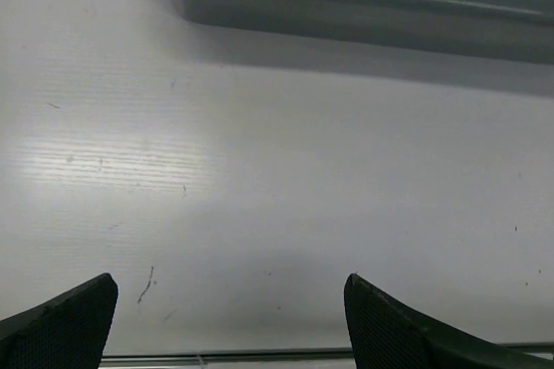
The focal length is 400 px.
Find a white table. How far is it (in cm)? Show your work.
Pixel: (252, 171)
Edge pixels: (243, 32), (243, 347)
Apparent size = 347 - 32 = 315 px
Actual size ≈ 32.0 cm
Depth = focal length × actual size / apparent size = 400 × 32.0 / 315 = 40.6 cm
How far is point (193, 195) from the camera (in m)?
0.396
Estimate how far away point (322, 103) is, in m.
0.403
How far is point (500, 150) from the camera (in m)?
0.433
